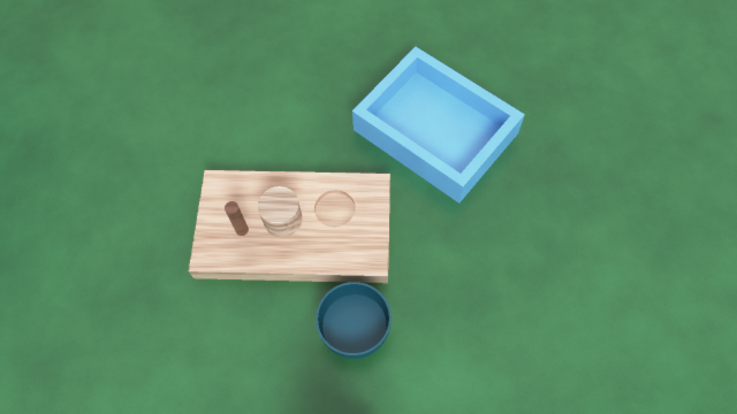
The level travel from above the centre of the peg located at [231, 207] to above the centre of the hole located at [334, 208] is 6.3 cm.
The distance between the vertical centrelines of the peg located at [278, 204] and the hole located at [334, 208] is 3.5 cm.
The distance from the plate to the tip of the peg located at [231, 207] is 3.5 cm.
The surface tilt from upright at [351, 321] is 90°.
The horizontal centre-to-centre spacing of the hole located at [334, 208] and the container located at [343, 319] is 7.9 cm.
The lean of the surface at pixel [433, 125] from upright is 90°.
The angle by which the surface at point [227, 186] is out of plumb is 90°.
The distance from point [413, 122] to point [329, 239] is 11.2 cm.
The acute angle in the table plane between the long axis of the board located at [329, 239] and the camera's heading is 86°.
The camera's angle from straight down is 26°.
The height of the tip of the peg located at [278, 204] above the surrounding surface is 2.2 cm.
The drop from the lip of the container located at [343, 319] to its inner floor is 1.6 cm.
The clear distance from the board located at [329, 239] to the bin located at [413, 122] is 1.7 cm.
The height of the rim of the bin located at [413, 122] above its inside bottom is 1.8 cm.
